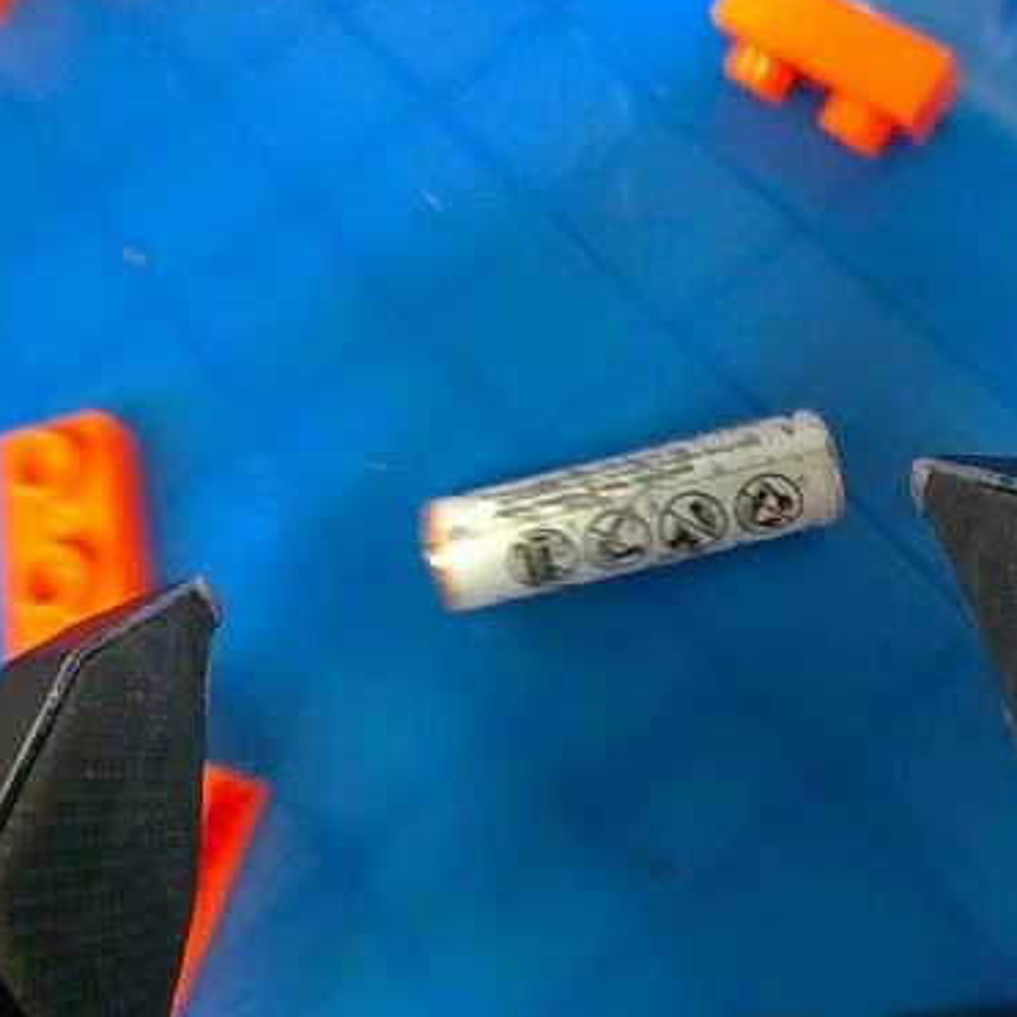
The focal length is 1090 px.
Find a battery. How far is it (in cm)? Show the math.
Location: (757, 481)
Endpoints: (430, 562), (837, 461)
Apparent size = sqrt((837 - 430)^2 + (562 - 461)^2) = 419 px
Physical size: about 5.1 cm
Depth = focal length * physical size / apparent size = 1090 * 5.1 / 419 = 13.3 cm
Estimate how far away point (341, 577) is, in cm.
14.7
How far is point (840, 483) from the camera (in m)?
0.14
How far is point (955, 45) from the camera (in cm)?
15.4
